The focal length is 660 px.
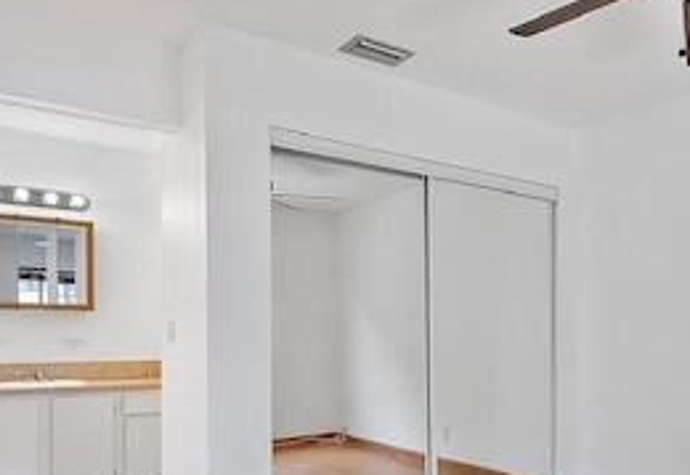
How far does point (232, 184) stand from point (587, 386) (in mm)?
2774

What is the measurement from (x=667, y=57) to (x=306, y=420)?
2775mm

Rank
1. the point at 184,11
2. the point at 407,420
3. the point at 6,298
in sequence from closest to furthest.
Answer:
1. the point at 184,11
2. the point at 407,420
3. the point at 6,298

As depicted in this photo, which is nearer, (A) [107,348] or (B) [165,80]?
(B) [165,80]

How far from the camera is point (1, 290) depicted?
16.3ft

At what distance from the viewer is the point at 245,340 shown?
323 centimetres

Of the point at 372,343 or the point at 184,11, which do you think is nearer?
the point at 184,11

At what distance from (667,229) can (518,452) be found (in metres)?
1.75

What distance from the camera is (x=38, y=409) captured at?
4.45 m

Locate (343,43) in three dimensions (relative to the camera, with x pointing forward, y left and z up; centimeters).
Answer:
(349, -3, 95)

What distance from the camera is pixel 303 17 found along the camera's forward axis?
3.25 metres

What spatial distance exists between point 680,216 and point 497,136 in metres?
1.25

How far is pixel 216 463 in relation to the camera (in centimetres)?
307

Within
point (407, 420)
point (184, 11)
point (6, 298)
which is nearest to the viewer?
point (184, 11)

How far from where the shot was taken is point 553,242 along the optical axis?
14.8 feet

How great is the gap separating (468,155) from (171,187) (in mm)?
1735

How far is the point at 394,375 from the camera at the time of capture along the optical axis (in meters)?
3.91

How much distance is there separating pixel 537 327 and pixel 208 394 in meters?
2.34

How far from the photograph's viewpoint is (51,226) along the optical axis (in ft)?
16.9

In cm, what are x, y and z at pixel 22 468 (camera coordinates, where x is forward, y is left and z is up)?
(436, 198, -149)

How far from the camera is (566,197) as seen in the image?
4579 millimetres

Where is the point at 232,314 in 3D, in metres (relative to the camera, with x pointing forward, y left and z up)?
(3.22, 0.50, -0.39)

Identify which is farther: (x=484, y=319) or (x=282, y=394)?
(x=484, y=319)
